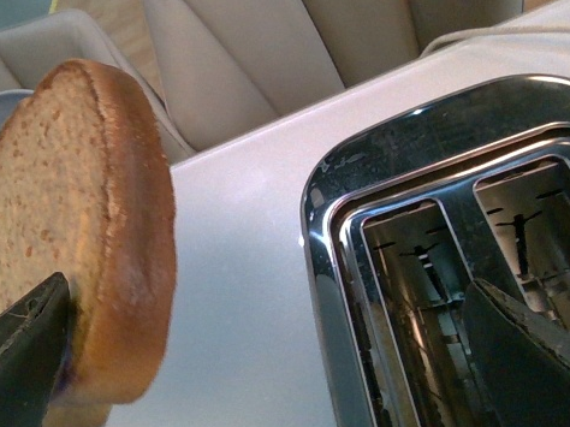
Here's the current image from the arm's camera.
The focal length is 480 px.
Does reaching the bread at (70,195) mean moving the hand left or right?
=> left
Report the depth value at the bread at (70,195). I need it in cm.
=> 11.4
In the wrist cam view, is the bread at (70,195) up or down from where the gripper points, and by how much in cm? Count up as positive.
=> +1.0
